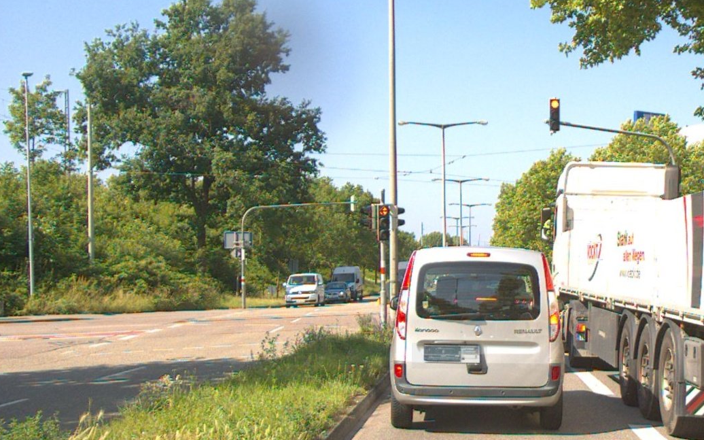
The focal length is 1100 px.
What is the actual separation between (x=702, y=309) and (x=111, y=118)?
70.2 meters

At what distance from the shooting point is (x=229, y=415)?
952 cm

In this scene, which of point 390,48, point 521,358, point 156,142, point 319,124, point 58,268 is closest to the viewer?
point 521,358

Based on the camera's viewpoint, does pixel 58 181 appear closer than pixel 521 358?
No

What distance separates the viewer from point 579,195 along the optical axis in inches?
858

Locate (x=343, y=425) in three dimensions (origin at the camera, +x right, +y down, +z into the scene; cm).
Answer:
(-8, 183, 1031)

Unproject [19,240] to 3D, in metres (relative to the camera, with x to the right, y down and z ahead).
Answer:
(-15.46, 0.95, 53.60)

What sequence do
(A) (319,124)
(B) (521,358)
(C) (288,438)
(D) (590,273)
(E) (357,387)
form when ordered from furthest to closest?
(A) (319,124) > (D) (590,273) > (E) (357,387) > (B) (521,358) > (C) (288,438)

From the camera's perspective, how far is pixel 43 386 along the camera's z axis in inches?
696

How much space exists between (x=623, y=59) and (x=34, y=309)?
31.7 m

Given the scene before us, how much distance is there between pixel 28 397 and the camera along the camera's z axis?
16.2m

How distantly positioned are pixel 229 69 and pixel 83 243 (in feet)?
86.7

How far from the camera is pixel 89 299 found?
171 ft

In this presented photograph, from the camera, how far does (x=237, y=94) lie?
78885 millimetres

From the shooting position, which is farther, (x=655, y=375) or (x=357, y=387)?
(x=357, y=387)

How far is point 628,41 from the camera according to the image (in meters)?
23.2

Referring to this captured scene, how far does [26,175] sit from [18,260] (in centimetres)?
1195

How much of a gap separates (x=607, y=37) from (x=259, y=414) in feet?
51.4

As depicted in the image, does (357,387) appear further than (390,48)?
No

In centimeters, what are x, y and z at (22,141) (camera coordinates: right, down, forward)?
(-1808, -409, 6356)

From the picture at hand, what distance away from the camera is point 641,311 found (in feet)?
41.5

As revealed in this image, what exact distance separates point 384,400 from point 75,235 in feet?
163

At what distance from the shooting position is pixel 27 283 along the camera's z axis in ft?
169
